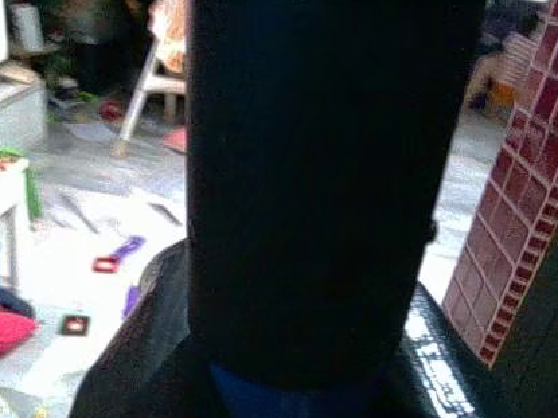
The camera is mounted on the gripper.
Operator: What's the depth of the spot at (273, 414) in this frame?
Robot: about 60 millimeters
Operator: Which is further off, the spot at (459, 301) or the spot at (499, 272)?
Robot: the spot at (459, 301)
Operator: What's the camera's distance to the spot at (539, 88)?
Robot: about 672 millimeters
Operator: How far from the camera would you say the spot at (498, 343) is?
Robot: about 690 millimeters
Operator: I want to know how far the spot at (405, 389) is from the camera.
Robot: about 60 millimeters
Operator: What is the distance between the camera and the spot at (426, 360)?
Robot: about 62 millimeters
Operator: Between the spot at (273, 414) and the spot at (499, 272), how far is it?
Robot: about 686 millimeters
